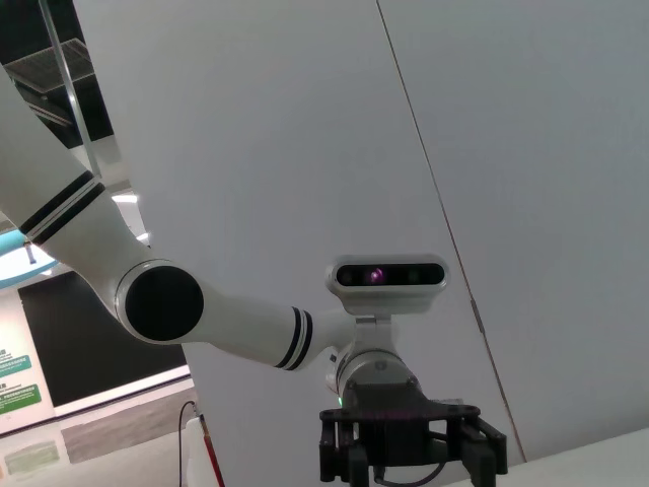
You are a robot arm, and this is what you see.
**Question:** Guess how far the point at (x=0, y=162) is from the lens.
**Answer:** I'd say 42.9 centimeters.

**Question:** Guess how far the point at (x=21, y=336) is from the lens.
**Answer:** I'd say 508.4 centimeters.

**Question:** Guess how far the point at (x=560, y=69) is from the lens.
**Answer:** I'd say 77.2 centimeters.

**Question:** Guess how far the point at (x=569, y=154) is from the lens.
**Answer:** I'd say 76.9 centimeters.

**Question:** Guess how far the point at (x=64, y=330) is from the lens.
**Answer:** I'd say 500.8 centimeters.

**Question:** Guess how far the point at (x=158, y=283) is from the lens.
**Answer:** I'd say 45.2 centimeters.

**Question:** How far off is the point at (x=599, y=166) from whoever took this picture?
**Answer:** That's 76.6 centimeters.

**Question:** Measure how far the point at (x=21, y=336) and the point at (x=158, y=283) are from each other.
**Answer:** My estimate is 527.1 centimeters.

